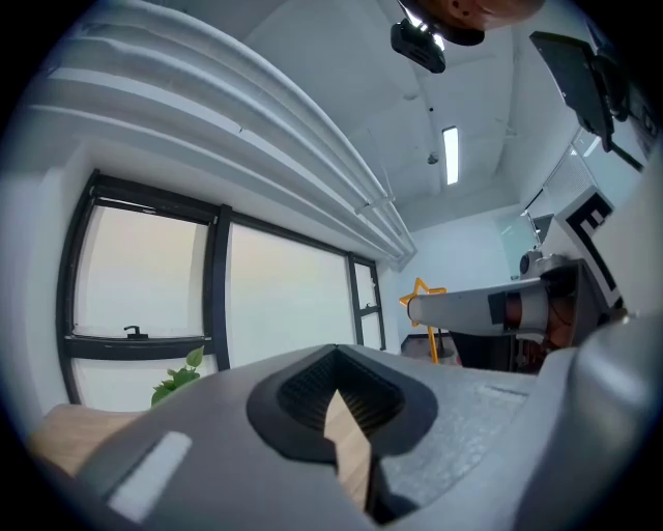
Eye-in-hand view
Looking at this photo, is the surface at <474, 221> or the surface at <350, 257> farther from where the picture was taken? the surface at <474, 221>
I want to know how far the surface at <256, 137> is from the surface at <346, 282>. Use metres. A rough figure will do. approx. 1.7 m
Range to the surface at <261, 312>? Use metres. A rough figure will do. approx. 1.0 m
